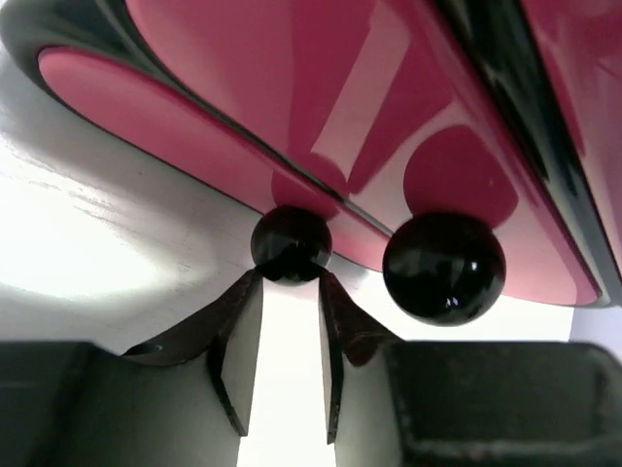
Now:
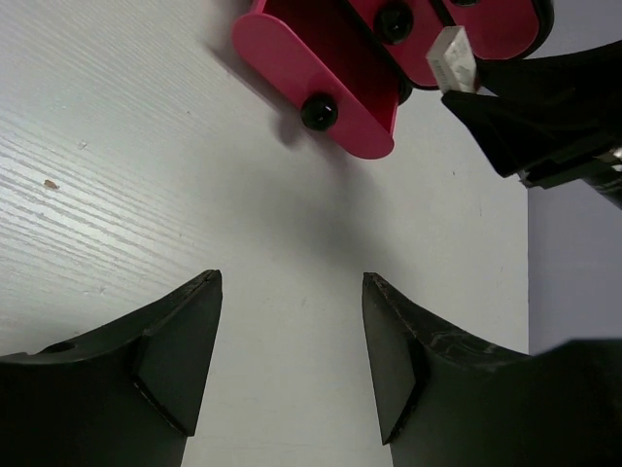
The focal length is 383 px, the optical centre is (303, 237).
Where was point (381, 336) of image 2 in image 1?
on the gripper
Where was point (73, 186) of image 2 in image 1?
out of view
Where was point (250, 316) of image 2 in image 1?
out of view
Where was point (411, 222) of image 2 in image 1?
hidden
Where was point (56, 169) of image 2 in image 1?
out of view
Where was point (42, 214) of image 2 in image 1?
out of view
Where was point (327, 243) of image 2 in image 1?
out of view
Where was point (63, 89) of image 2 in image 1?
out of view
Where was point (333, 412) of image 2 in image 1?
out of view
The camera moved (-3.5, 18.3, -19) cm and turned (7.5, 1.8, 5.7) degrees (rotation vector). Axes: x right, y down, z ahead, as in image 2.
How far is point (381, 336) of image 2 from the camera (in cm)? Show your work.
Same point in image 1: it moves with the camera, so can't triangulate
Estimated depth: about 10.9 cm
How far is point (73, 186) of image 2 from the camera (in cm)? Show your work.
Same point in image 1: out of view, so can't triangulate
Estimated depth: about 20.8 cm
